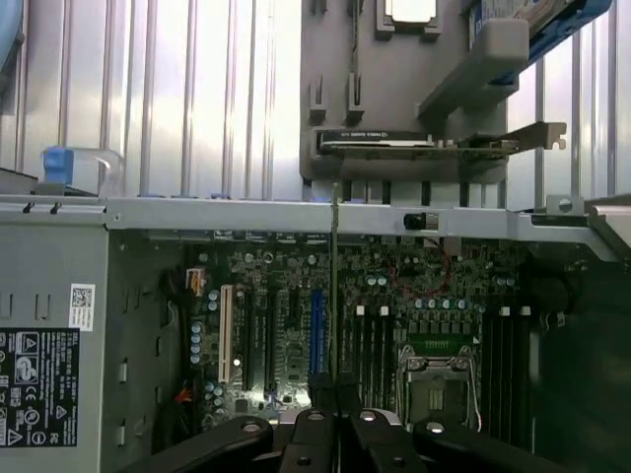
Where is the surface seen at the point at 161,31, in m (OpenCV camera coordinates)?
(-0.152, -0.208, 0.380)

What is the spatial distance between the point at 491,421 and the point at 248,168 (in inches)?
13.25

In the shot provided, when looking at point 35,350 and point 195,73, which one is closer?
point 35,350

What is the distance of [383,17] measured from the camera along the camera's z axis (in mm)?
375

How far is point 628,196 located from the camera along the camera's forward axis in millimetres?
242

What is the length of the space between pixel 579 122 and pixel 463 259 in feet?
0.658

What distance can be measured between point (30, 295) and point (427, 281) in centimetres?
30.7

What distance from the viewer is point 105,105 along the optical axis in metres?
0.375

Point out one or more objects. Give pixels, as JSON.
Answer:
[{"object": "ram", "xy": [335, 286]}]

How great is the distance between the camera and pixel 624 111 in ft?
1.339

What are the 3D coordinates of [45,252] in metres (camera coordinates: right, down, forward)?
(-0.146, 0.006, 0.209)

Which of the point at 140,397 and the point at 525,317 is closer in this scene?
the point at 140,397

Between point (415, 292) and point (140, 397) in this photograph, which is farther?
point (415, 292)

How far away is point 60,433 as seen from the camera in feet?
0.683

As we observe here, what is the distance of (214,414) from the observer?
0.355 metres

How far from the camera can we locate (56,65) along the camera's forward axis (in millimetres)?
372

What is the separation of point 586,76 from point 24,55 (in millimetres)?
569

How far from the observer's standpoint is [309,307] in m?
0.362
